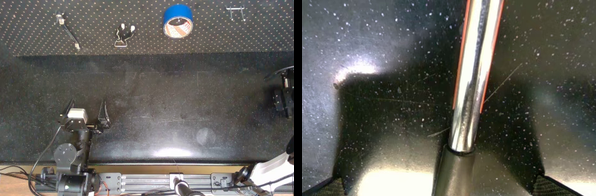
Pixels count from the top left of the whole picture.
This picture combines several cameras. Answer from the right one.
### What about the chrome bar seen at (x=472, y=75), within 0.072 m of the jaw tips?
yes

